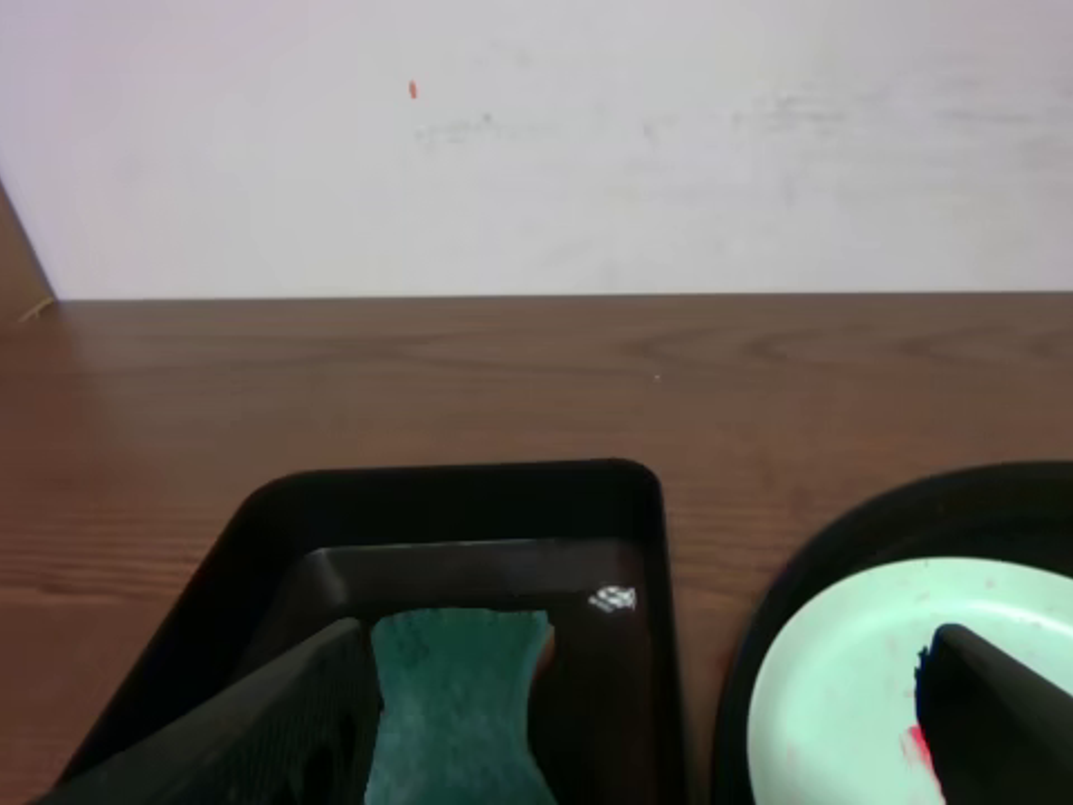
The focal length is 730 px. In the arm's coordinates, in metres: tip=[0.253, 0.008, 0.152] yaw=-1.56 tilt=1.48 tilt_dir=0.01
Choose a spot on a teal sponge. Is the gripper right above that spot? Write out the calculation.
Teal sponge: at (457, 656)
Spot straight below the gripper: below the picture
Error right in the picture: about -0.068 m
Error up in the picture: about 0.108 m
Picture right, in the arm's axes = (cos(yaw), sin(yaw)) = (cos(-1.56), sin(-1.56)) = (0.011, -1.000)
Picture up, in the arm's axes = (-sin(yaw), cos(yaw)) = (1.000, 0.011)
Move = error right * picture right + error up * picture up = -0.068 * (0.011, -1.000) + 0.108 * (1.000, 0.011) = (0.107, 0.069) m
Goal = tip + move = (0.253, 0.008) + (0.107, 0.069) = (0.360, 0.077) m
Length of the move = sqrt(0.107^2 + 0.069^2) = 0.127 m
Lined up (within 0.02 m)? 0.127 >= 0.02, so no
